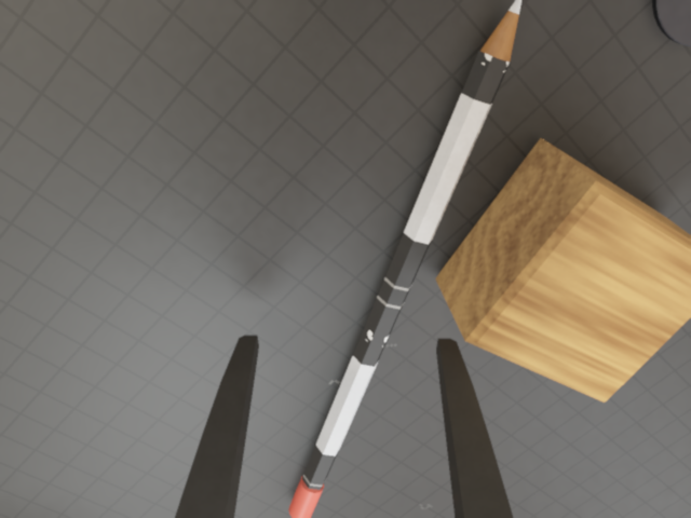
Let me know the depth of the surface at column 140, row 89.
0.111 m.
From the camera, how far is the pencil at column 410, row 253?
0.129 m.
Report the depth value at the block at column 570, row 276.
0.112 m.
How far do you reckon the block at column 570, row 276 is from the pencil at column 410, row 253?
0.034 m.
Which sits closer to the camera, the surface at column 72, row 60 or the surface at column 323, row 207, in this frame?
The surface at column 72, row 60.
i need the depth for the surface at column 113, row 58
0.108 m.
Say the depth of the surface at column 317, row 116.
0.118 m.
